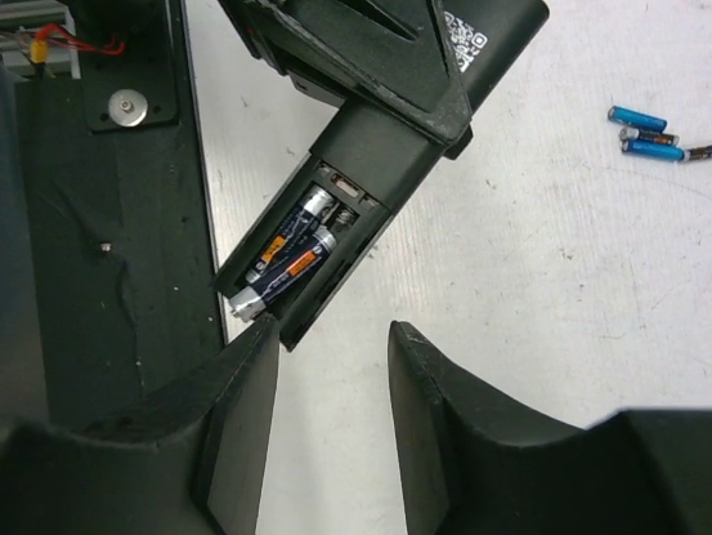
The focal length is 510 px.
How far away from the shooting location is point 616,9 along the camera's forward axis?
41.2 centimetres

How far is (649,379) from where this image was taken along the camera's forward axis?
1.282 ft

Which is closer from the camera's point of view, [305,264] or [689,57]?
[305,264]

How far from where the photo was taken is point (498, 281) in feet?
1.281

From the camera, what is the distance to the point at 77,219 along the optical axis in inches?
14.77

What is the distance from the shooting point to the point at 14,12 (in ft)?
1.262

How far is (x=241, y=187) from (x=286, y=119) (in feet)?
0.209

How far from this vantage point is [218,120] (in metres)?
0.389

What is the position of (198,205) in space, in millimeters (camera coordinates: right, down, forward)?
(-120, -47, 384)

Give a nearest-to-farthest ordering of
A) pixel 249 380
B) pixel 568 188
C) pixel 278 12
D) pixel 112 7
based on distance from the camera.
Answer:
pixel 249 380, pixel 278 12, pixel 112 7, pixel 568 188

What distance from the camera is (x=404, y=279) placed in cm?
38.7

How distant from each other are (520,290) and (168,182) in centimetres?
28.2

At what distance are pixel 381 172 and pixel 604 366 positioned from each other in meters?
0.302

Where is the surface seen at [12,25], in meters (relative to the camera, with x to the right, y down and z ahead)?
(-0.268, -0.189, 0.383)

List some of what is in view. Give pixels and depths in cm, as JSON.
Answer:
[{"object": "counter", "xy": [550, 350], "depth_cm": 38.9}, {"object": "remote control", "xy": [415, 142], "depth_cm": 17.3}]

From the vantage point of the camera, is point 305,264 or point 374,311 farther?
point 374,311

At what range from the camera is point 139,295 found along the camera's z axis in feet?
1.228

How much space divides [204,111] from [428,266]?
210mm
